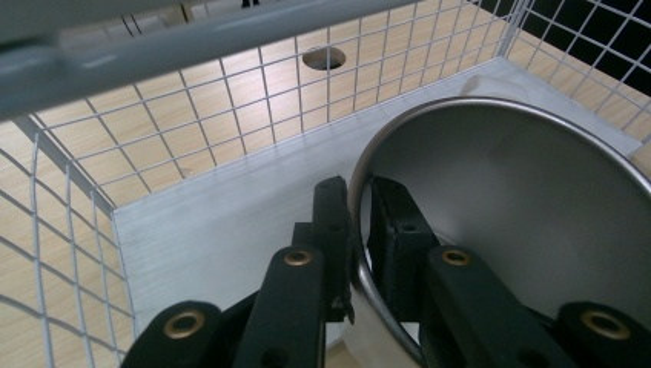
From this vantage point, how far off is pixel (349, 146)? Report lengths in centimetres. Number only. 27.2
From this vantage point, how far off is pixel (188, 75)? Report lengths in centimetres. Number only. 35.2
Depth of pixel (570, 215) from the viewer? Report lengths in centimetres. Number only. 14.7
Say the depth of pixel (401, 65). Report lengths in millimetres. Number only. 361
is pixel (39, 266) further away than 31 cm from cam Nope
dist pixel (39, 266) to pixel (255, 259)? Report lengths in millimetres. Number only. 107
